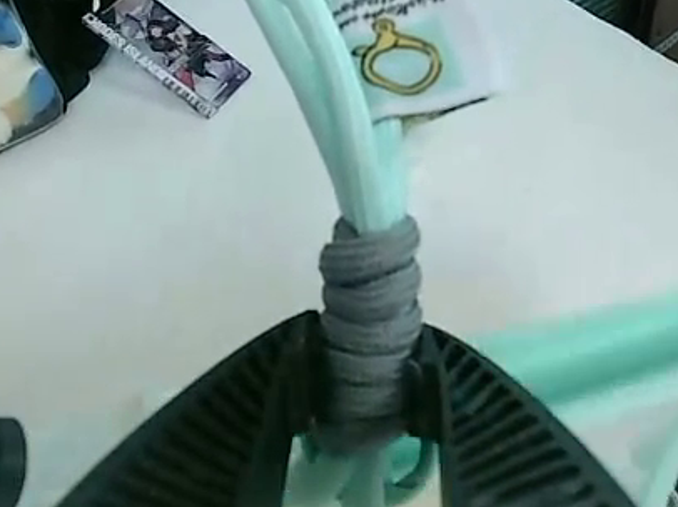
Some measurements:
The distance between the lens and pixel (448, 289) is 0.398m.
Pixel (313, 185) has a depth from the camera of 0.440m.
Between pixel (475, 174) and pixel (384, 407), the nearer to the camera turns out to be pixel (384, 407).
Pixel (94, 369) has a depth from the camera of 0.377m.
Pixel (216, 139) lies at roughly 0.462m from the camera.
